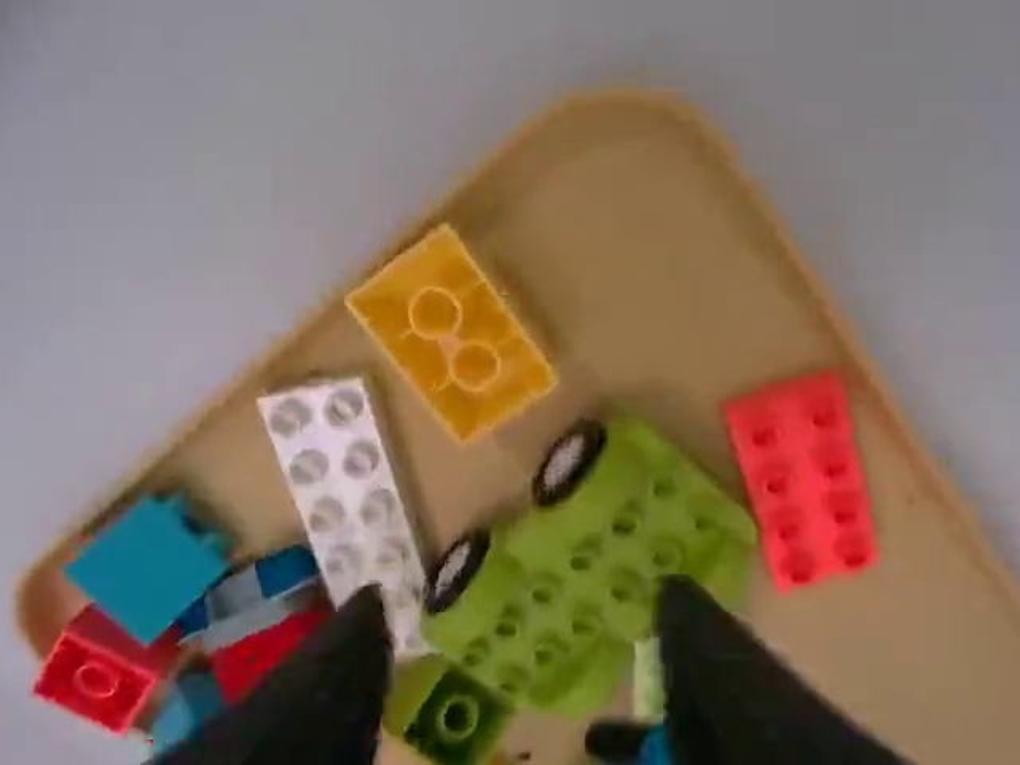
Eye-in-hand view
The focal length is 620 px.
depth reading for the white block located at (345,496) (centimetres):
19
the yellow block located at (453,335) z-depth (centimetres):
16
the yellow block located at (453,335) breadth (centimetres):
3
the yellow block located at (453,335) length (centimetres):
5
